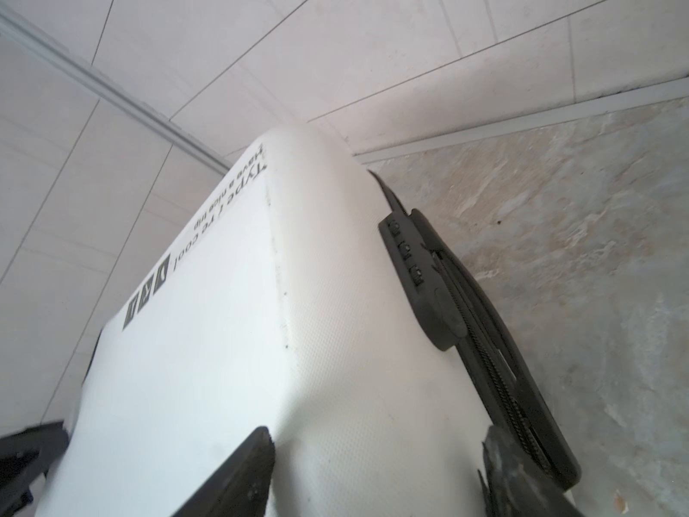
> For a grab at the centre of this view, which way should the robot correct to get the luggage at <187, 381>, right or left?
left
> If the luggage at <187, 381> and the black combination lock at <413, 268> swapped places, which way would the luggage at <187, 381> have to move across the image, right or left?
right
